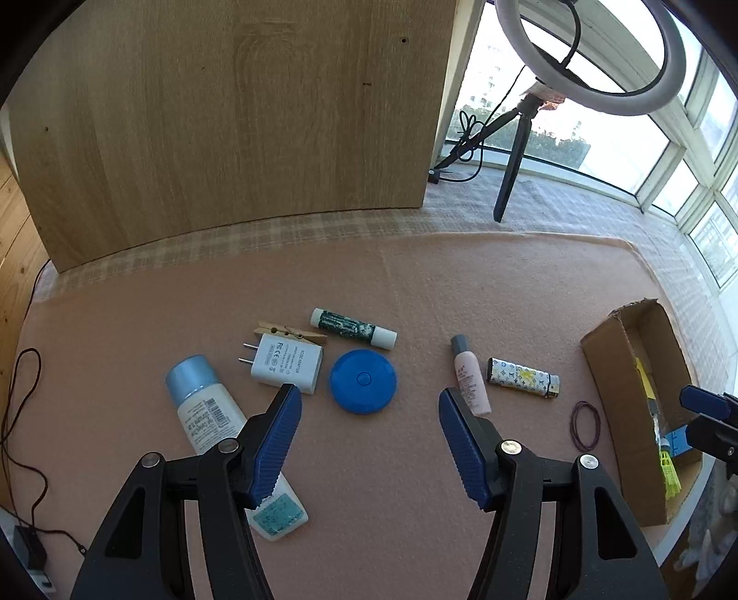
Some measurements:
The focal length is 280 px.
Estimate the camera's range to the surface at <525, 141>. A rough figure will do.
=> 30cm
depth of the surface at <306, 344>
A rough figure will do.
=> 21cm
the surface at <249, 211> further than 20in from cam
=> no
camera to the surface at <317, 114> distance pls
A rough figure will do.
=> 22cm
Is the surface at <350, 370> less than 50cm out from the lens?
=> yes
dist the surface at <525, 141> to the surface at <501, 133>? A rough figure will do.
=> 18cm
